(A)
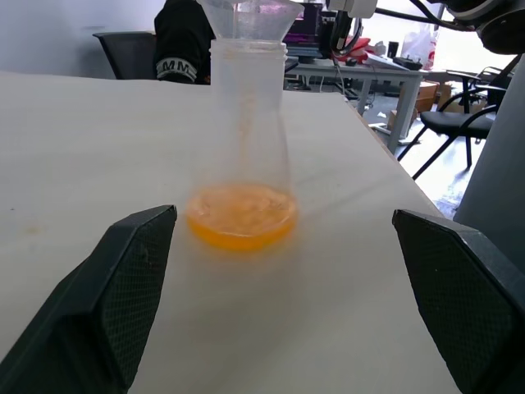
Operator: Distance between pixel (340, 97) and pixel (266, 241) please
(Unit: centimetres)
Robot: 53.4 cm
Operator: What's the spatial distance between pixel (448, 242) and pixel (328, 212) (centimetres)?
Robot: 21.7 cm
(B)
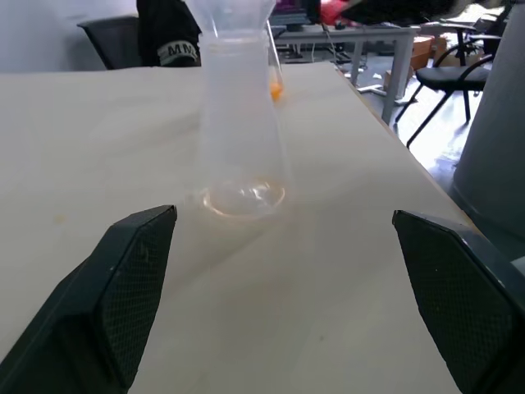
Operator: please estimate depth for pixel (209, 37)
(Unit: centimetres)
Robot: 19.4 cm
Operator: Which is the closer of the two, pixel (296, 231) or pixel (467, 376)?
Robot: pixel (467, 376)
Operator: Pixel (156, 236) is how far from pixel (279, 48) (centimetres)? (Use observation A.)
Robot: 13.7 cm
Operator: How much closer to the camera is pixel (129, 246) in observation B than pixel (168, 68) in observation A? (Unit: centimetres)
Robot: 81.8 cm
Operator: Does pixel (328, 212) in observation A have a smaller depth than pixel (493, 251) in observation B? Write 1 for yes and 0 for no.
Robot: 0
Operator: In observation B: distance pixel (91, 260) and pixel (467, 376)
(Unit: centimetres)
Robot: 8.2 cm
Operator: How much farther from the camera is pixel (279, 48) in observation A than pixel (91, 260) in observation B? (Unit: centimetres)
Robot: 11.3 cm
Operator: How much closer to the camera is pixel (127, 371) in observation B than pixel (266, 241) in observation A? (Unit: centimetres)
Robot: 17.8 cm
